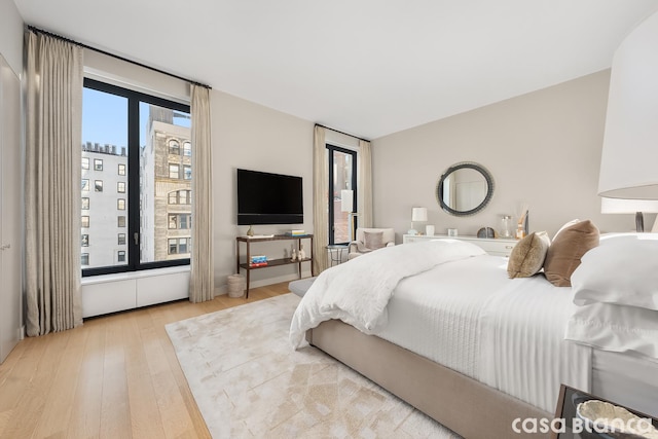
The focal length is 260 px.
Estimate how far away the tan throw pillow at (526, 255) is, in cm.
158.6
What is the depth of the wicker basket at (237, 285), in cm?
349.8
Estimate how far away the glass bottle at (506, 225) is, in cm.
383.0
